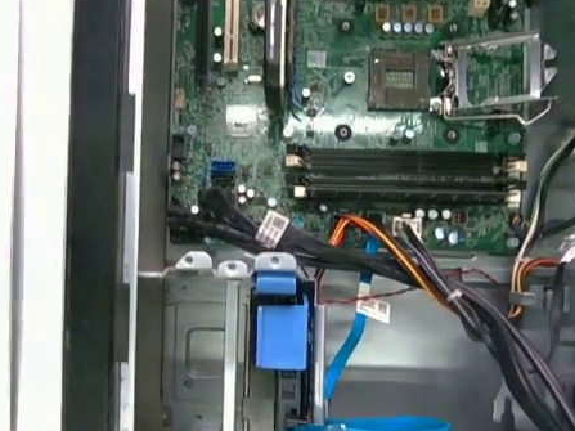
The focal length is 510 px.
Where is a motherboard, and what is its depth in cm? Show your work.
Pixel: (314, 79)
Edge pixels: (172, 97), (500, 101)
Span in the image = sqrt((500 - 172)^2 + (101 - 97)^2) = 328 px
True span: about 22.4 cm
Distance from the camera = focal length * true span / span in the image = 510 * 22.4 / 328 = 34.8 cm
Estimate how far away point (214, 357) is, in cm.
36.9
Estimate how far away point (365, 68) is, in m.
0.358
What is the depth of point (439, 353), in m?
0.372
